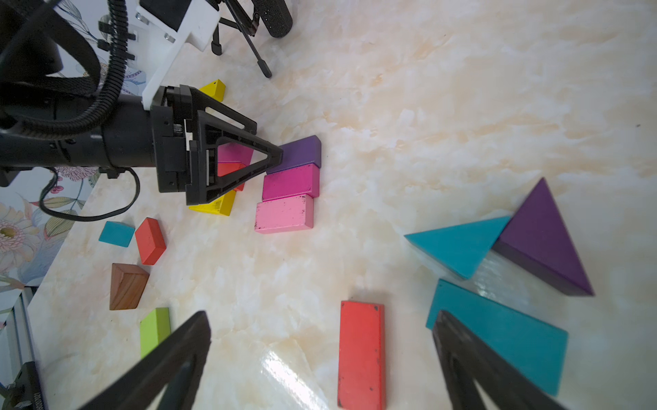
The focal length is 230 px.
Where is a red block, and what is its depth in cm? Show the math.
Position in the image: (361, 368)
Edges: (339, 355), (385, 355)
Size in the image = 385 − 339 = 46 px
Actual size ≈ 3.1 cm
Depth = focal length × actual size / size in the image = 230 × 3.1 / 46 = 15.5 cm
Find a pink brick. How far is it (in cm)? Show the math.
Position in the image: (286, 214)
Edges: (282, 198), (286, 231)
Size in the image = √((286 − 282)² + (231 − 198)²) = 33 px
Actual size ≈ 3.1 cm
Depth = focal length × actual size / size in the image = 230 × 3.1 / 33 = 21.6 cm
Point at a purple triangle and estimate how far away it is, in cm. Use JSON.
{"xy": [535, 242], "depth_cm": 12.0}
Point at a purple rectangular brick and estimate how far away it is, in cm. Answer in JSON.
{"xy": [302, 151], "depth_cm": 23.4}
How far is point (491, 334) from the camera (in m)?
0.127
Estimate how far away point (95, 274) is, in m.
0.379
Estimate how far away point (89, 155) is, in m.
0.166
